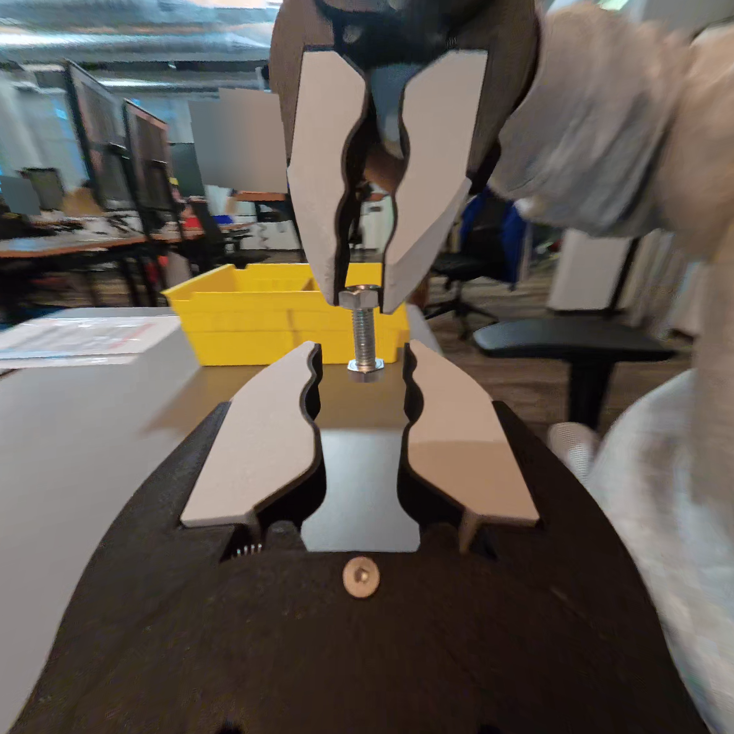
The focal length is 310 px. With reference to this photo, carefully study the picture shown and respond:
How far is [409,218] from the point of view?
0.113 metres

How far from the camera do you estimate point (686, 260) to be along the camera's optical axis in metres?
2.117

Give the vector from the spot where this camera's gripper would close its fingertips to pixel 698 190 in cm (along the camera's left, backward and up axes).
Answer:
(-22.7, -6.5, 11.0)

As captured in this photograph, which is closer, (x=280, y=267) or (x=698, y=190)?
(x=698, y=190)

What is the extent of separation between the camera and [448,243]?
8.518 ft

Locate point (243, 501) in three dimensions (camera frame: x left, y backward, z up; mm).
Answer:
(26, -66, -29)

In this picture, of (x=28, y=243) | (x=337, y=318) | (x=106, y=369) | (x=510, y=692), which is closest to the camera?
(x=510, y=692)

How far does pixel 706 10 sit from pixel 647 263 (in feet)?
4.913

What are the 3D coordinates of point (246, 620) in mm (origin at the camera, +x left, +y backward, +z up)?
(18, -45, -37)

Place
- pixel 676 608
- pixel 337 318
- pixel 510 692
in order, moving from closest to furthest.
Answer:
pixel 510 692 < pixel 676 608 < pixel 337 318

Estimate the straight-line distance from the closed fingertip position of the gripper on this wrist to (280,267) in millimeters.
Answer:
457

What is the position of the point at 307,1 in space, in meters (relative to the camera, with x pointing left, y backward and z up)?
(0.022, -0.115, 0.136)

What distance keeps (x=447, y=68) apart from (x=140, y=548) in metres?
0.163

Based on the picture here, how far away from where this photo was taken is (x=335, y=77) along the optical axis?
0.115m

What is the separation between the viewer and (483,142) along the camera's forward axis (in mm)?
107

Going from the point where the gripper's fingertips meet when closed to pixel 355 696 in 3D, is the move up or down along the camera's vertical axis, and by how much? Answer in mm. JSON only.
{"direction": "down", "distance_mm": 51}

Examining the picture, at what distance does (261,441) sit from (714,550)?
263mm

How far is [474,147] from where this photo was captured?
0.108m

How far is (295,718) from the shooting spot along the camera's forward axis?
3.7cm

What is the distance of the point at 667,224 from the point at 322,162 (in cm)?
29.7

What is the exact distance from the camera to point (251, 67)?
187.31 inches

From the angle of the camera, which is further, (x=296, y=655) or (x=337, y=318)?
(x=337, y=318)

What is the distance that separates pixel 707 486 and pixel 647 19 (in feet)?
10.815

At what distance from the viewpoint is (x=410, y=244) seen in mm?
114

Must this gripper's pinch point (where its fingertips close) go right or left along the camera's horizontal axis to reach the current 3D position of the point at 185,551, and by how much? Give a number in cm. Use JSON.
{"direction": "left", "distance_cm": 3.2}

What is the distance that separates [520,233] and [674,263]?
3.817 ft

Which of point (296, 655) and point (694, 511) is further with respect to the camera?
point (694, 511)
